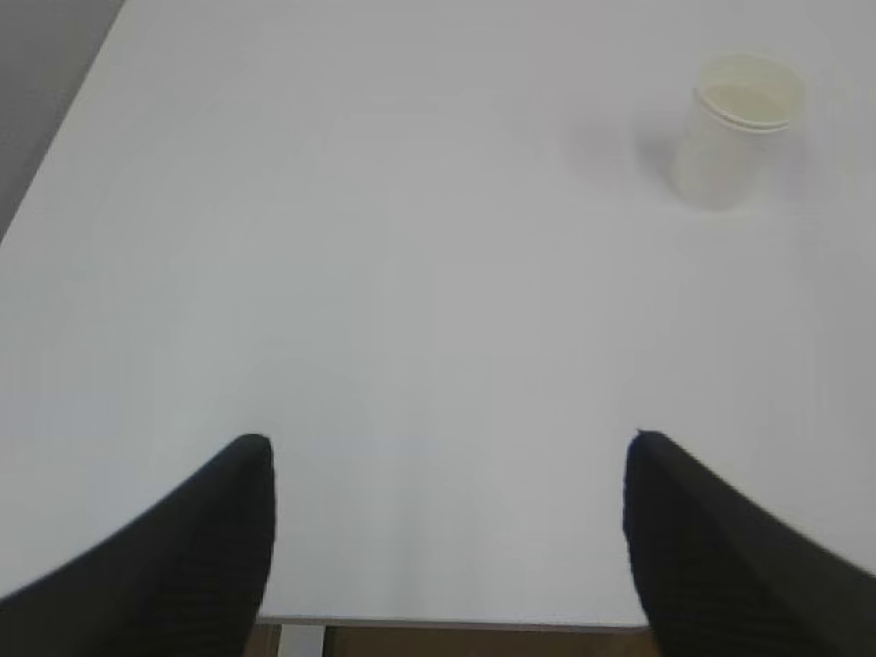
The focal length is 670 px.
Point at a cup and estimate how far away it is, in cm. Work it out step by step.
Location: (749, 96)
Edges: (691, 104), (770, 154)
Apparent size = sqrt((770 - 691)**2 + (154 - 104)**2) = 93 px
True size ~ 5.8 cm
Distance from the camera = focal length * true size / apparent size = 670 * 5.8 / 93 = 41.8 cm
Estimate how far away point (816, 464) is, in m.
0.36
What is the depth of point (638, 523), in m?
0.11
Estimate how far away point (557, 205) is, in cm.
47.6
